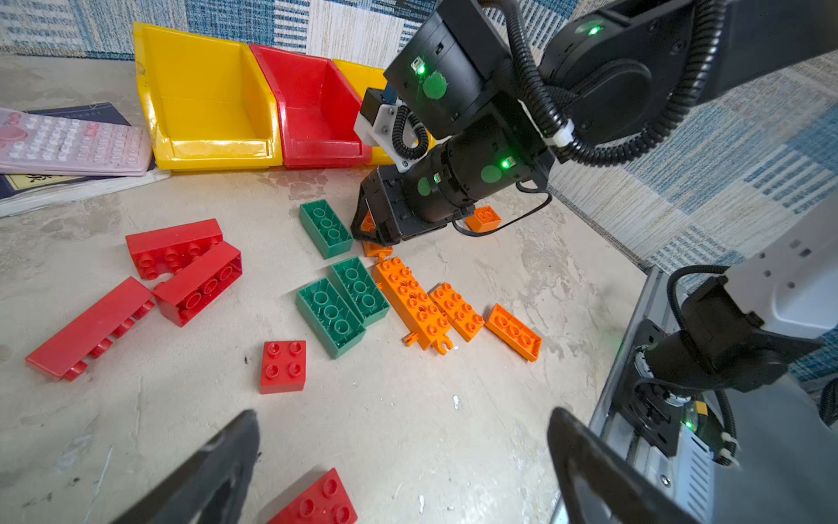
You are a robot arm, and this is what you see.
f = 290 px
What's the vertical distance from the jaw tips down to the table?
159 mm.
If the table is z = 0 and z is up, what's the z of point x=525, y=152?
187 mm.
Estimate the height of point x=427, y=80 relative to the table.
199 mm.
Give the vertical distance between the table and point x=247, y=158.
32 mm.
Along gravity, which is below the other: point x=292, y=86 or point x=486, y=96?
Point x=292, y=86.
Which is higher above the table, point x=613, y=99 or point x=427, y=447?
Point x=613, y=99.
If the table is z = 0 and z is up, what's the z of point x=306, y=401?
0 mm.
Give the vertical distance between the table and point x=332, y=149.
39 mm.
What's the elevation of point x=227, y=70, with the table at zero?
48 mm.
